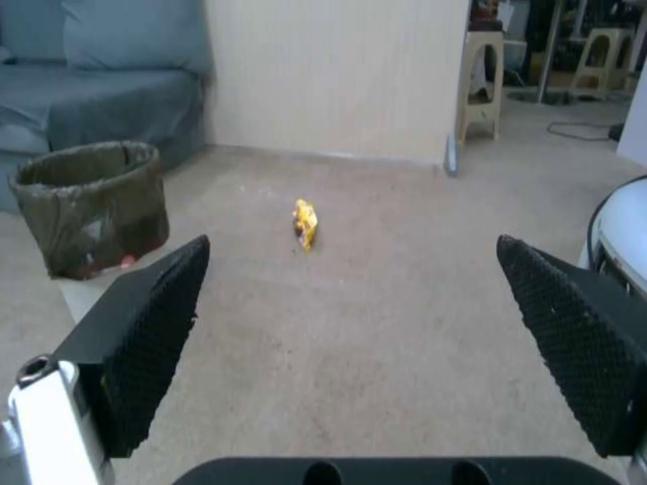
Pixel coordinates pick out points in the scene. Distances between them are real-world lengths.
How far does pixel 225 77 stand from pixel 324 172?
26.11 inches

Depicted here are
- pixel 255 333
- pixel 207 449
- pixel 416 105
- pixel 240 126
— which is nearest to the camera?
pixel 207 449

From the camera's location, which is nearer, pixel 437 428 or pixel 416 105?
pixel 437 428

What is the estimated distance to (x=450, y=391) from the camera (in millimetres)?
573

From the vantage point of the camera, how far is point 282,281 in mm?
839

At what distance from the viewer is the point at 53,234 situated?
1.914ft

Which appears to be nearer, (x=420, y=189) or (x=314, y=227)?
(x=314, y=227)

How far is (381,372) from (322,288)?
254mm

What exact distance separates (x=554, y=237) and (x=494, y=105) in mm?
1030

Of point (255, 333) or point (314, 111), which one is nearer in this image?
point (255, 333)

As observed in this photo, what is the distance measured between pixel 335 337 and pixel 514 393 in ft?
1.080

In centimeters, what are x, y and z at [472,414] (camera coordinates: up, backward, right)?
(-21.0, -53.8, 24.1)

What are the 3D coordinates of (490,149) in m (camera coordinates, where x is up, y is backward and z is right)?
(0.374, -1.734, 0.874)

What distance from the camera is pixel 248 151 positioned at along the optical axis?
170.8 centimetres

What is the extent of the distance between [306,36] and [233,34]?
1.178 ft

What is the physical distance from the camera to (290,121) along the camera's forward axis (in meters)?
1.660

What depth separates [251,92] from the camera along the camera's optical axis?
164.8 centimetres

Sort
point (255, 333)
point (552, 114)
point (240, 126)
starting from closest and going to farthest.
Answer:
point (255, 333) → point (240, 126) → point (552, 114)

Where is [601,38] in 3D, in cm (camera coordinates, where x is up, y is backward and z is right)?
(154.9, -327.9, 277.5)

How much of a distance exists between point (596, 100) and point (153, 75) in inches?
140.30

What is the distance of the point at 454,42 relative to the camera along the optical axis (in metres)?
1.349

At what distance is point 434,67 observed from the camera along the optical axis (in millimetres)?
1403

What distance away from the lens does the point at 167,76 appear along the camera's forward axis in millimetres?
1444
